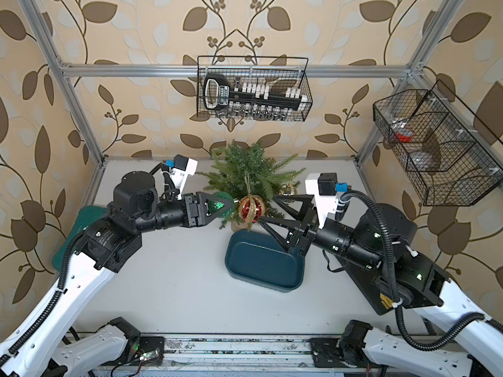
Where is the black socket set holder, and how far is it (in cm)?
(254, 99), 84.9 cm
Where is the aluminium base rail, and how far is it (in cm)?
(210, 352), 76.4 cm
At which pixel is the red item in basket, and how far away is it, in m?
(402, 139), 0.837 m
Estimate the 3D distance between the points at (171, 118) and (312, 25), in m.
0.585
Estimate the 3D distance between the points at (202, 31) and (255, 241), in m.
0.705
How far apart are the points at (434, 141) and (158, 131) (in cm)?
95.8
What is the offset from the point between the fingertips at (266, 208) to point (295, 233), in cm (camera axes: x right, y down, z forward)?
3.3, 3.7, -8.2
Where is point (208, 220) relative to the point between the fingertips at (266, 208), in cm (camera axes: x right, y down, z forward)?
-11.5, 2.1, -2.0
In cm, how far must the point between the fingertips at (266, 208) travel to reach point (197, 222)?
14.0
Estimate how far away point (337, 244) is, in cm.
47.1
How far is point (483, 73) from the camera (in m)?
0.702
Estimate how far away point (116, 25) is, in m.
0.848
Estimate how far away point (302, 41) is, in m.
0.878
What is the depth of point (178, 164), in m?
0.555
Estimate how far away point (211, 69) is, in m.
0.922
